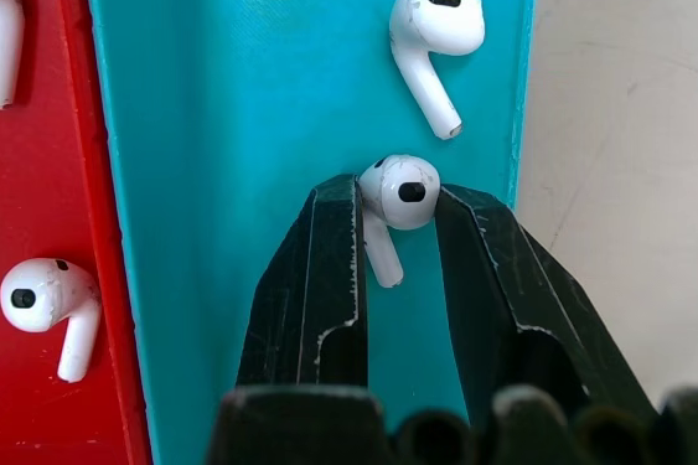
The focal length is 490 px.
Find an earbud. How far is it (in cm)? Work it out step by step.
Position in the image: (45, 292)
Edges: (19, 264), (92, 345)
Span in the image = sqrt((92 - 19)**2 + (345 - 264)**2) = 109 px
Physical span ~ 2.4 cm
Distance from the camera = focal length * physical span / span in the image = 490 * 2.4 / 109 = 10.8 cm
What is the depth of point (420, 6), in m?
0.086
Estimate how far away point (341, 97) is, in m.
0.103
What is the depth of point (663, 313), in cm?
11.7
